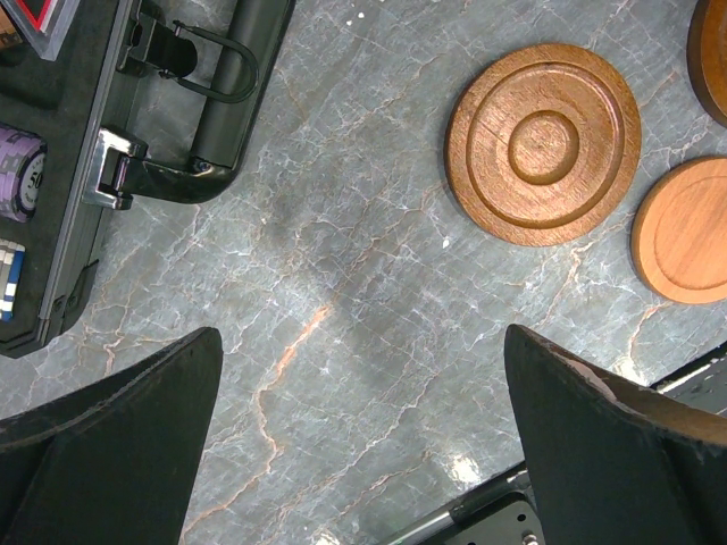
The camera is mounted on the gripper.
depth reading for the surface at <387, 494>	33.6 centimeters
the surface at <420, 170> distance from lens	28.0 centimeters
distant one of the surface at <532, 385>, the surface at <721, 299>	the surface at <721, 299>
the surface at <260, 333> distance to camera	30.0 centimeters
